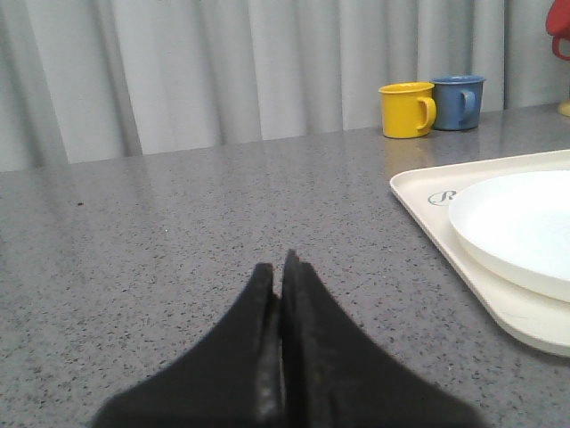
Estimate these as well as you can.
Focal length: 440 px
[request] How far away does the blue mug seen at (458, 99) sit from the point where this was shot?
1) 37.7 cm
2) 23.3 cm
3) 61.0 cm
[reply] 3)
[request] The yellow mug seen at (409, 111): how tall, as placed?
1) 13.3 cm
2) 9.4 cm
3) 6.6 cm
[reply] 3)
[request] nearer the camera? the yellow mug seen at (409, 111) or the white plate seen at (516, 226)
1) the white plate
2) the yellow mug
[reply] 1)
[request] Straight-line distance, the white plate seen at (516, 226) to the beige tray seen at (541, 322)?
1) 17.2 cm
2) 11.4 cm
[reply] 2)
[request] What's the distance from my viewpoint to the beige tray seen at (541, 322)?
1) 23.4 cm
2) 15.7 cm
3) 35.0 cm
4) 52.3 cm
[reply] 1)
